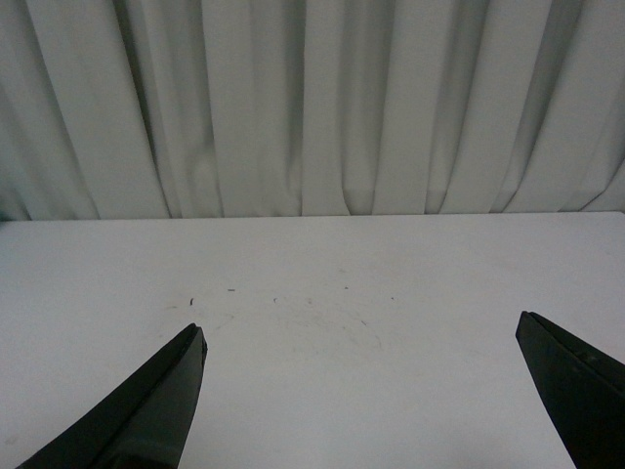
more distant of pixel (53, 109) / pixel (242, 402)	Pixel (53, 109).
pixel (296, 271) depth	570 mm.
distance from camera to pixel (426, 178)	606 mm.
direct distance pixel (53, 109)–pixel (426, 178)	554 mm.
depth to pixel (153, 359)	84 mm.
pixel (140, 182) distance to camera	601 mm.
